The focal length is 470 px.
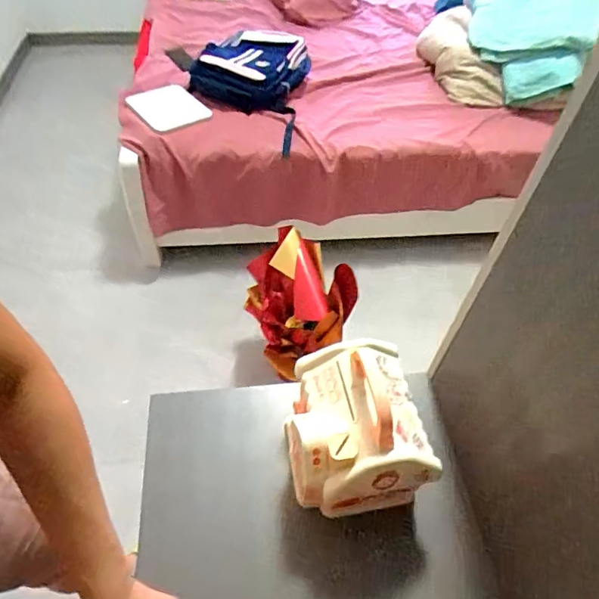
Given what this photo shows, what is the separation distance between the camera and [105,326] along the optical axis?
5.569 ft

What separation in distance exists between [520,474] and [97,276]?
156.5 cm

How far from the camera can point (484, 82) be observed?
1454 millimetres

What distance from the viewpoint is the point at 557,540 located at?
0.561 meters

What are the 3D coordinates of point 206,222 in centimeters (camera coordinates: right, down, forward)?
(-30.9, -25.4, 156.5)

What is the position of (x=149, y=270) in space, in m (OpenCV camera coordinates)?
(-0.531, -0.103, 1.673)

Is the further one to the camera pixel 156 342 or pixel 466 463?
pixel 156 342

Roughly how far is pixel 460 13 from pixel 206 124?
85.0cm

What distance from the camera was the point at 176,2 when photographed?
6.691ft

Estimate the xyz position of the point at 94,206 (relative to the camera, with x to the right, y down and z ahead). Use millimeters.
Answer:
(-836, -382, 1933)

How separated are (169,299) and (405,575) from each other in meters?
1.291

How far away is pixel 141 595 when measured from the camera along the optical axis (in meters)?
0.446

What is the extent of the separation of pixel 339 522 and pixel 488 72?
1393 mm

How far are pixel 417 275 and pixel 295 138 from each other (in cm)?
65.7

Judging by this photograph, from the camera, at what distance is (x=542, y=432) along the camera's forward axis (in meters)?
0.604

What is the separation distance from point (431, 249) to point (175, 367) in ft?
3.266

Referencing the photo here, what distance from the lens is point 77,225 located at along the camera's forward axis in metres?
1.880

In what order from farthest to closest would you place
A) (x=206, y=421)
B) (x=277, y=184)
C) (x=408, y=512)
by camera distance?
1. (x=277, y=184)
2. (x=206, y=421)
3. (x=408, y=512)

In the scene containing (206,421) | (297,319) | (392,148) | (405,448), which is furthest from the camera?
(392,148)

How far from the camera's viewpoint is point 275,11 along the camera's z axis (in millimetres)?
2082

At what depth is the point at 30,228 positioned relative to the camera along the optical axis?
1.925 metres

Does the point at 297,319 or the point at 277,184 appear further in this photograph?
the point at 277,184
